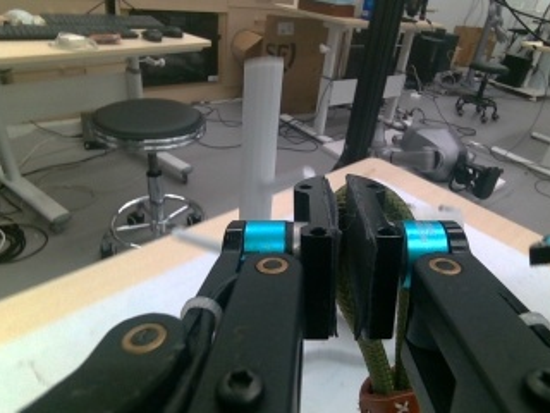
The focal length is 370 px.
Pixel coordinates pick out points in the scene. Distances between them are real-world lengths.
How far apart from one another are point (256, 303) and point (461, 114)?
370.1cm

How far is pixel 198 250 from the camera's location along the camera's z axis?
0.46 metres

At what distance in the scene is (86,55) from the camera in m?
1.19

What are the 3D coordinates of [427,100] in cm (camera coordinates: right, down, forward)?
(145.9, -101.3, 346.5)

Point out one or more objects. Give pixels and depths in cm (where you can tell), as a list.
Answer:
- cord (378, 365)
- post (262, 136): 20.3 cm

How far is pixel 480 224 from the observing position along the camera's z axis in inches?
22.71

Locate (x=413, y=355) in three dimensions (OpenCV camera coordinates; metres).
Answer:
(0.029, 0.031, 0.075)

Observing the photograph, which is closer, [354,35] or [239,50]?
[354,35]

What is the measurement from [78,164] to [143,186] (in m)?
0.38

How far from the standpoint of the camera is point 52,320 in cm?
35.9

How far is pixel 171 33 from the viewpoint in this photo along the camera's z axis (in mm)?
1491

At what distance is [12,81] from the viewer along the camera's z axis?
145.5 centimetres

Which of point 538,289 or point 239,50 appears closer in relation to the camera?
point 538,289

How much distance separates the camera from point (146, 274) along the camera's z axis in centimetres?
42.2

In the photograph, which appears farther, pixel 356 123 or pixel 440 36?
pixel 440 36

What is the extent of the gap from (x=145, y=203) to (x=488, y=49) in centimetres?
399.0

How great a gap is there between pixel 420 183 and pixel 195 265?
448 mm

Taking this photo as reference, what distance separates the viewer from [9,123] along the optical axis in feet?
4.95
